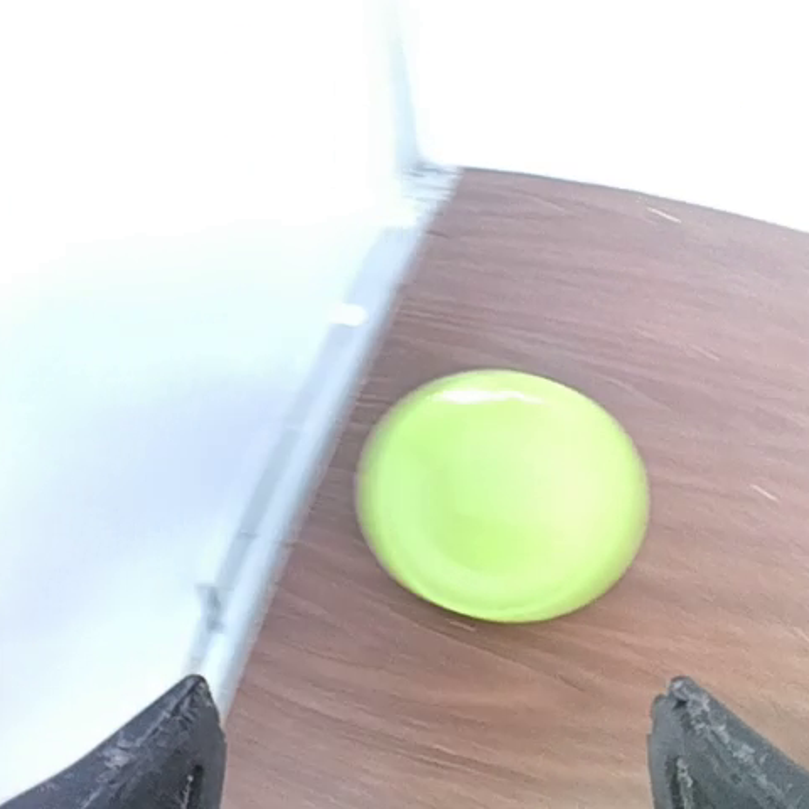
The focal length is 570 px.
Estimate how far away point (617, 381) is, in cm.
36.0
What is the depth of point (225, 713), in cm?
26.9
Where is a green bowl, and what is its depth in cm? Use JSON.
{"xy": [504, 487], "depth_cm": 32.1}
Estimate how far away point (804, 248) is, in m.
0.42
